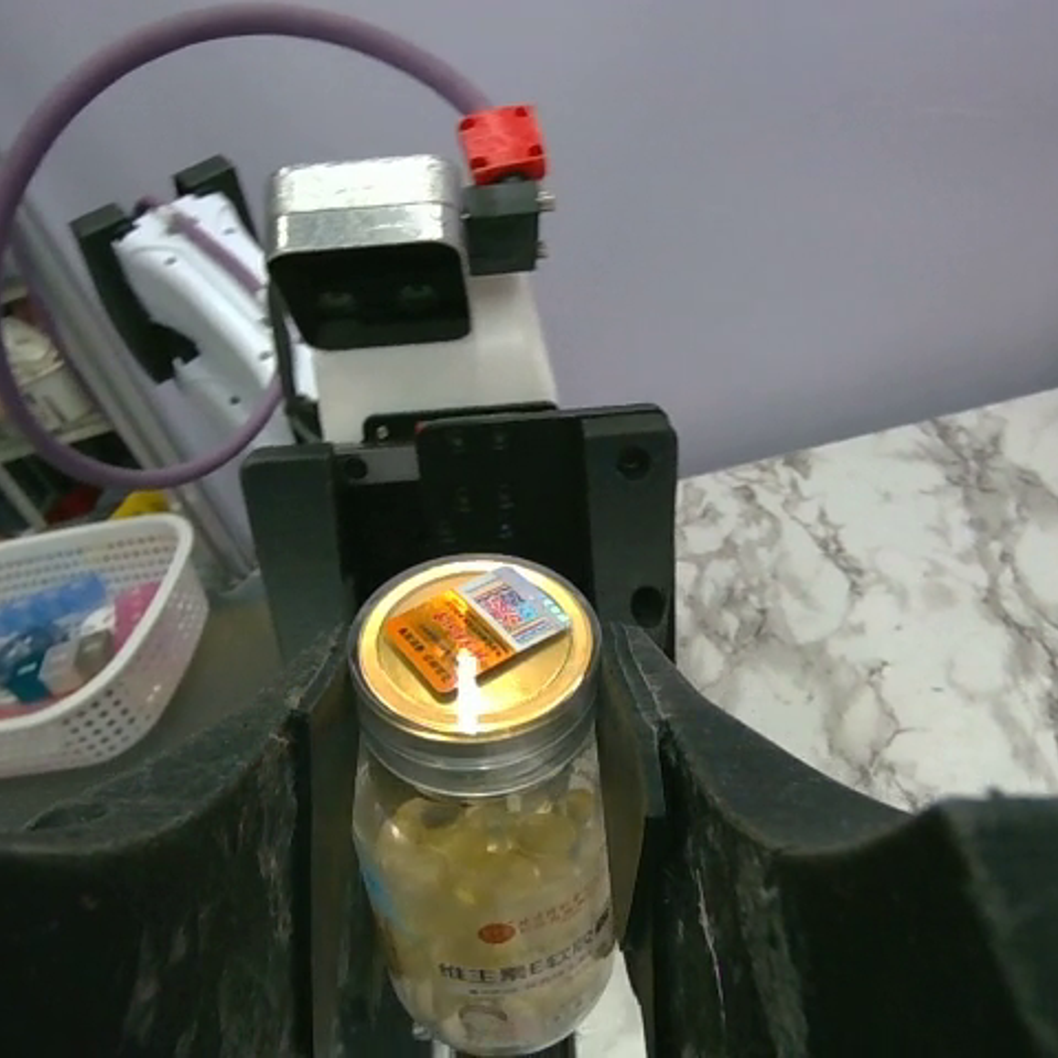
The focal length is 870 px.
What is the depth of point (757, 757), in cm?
8.6
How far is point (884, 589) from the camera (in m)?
0.596
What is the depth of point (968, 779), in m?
0.477
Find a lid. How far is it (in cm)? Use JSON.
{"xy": [492, 737], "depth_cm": 11.9}
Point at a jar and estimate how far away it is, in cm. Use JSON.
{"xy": [479, 799], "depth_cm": 12.5}
